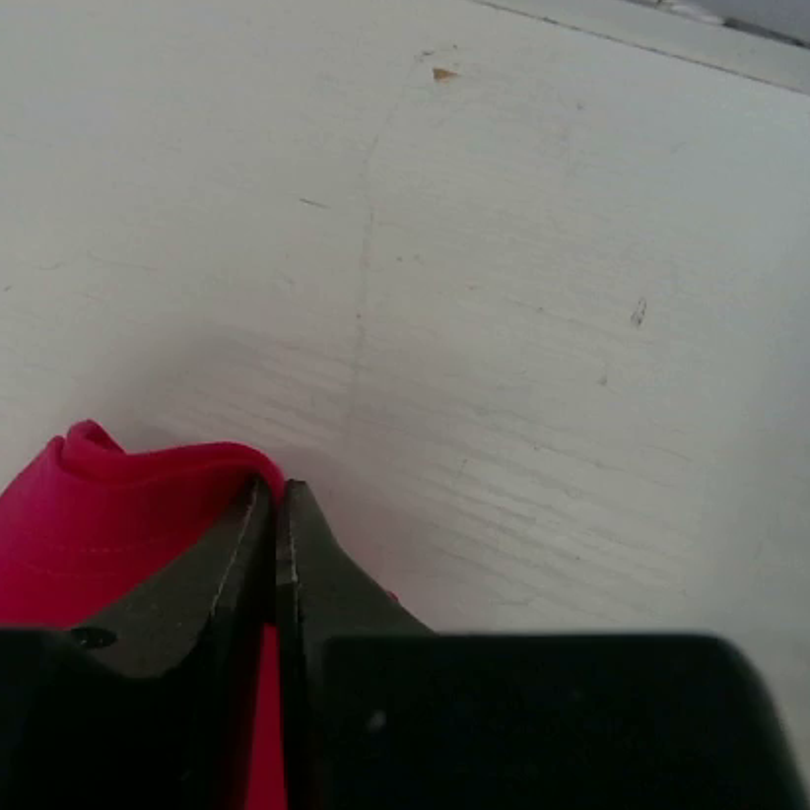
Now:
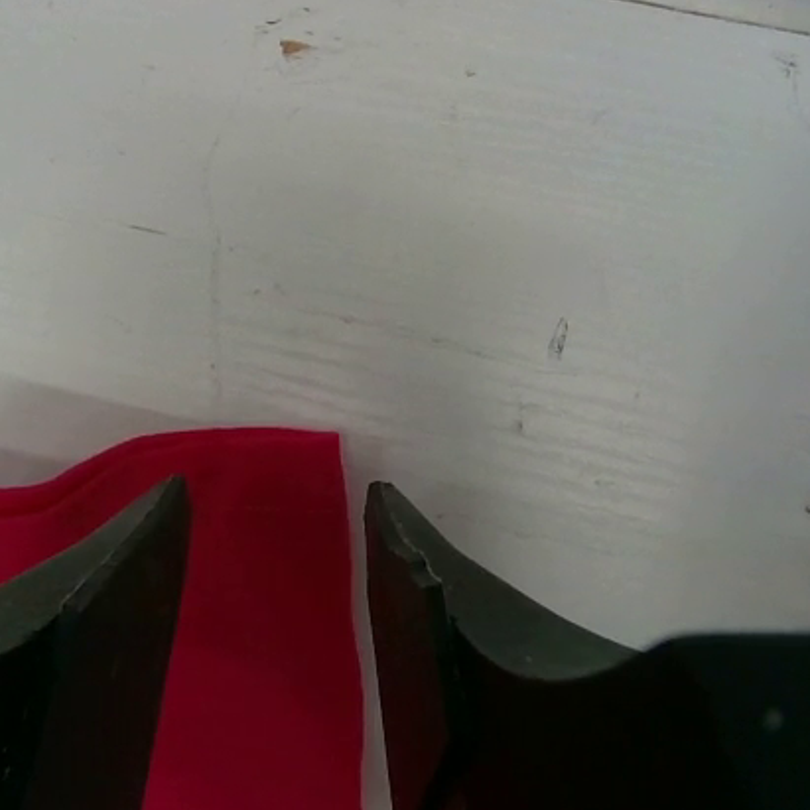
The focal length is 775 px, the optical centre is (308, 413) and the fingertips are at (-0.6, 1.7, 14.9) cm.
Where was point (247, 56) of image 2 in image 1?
[405, 76]
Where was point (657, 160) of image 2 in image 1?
[719, 184]
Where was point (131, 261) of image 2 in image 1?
[298, 226]
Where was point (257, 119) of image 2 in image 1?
[409, 125]
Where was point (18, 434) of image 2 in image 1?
[183, 359]
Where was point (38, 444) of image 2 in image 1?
[201, 369]
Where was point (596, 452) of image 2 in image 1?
[664, 405]
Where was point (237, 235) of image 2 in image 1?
[386, 214]
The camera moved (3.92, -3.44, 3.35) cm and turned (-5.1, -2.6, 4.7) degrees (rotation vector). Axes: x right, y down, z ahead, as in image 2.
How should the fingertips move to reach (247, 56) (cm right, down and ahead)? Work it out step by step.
Match in image 1: (405, 76)
Lens distortion: small
Corrected for the turn = (405, 76) rotated by (5.1, 2.6, -4.7) degrees = (414, -21)
Disparity in x = 414 - 247 = 167 px
Pixels from centre = 414 - 308 = 106 px
Depth = (focal length · move right - pixels from centre · move ahead) / disparity = (775 · 3.92 - 106 · 3.35) / 167 = (3038 - 355.1) / 167 = 2682.9 / 167 = 16.1 cm
Right of the camera = (x - centre x) · depth / focal length = (247 - 308) · 16.1 / 775 = -1.3 cm
Down from the camera = (y - centre y) · depth / focal length = (56 - 413) · 16.1 / 775 = -7.4 cm
From the fingertips = (right, down, depth) - fingertips = (-1.3, -7.4, 16.1) - (-0.6, 1.7, 14.9) = (-0.7, -9.1, 1.2) cm
Would the fingertips close on that exact spot? no
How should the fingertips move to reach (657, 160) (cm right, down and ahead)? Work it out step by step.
Match in image 1: (719, 184)
Lens distortion: small
Corrected for the turn = (719, 184) rotated by (5.1, 2.6, -4.7) degrees = (756, 63)
Disparity in x = 756 - 657 = 99 px
Pixels from centre = 756 - 308 = 448 px
Depth = (focal length · move right - pixels from centre · move ahead) / disparity = (775 · 3.92 - 448 · 3.35) / 99 = (3038 - 1500.8) / 99 = 1537.2 / 99 = 15.5 cm
Right of the camera = (x - centre x) · depth / focal length = (657 - 308) · 15.5 / 775 = 7.0 cm
Down from the camera = (y - centre y) · depth / focal length = (160 - 413) · 15.5 / 775 = -5.1 cm
From the fingertips = (right, down, depth) - fingertips = (7.0, -5.1, 15.5) - (-0.6, 1.7, 14.9) = (7.6, -6.8, 0.6) cm
Would the fingertips close on that exact spot? no
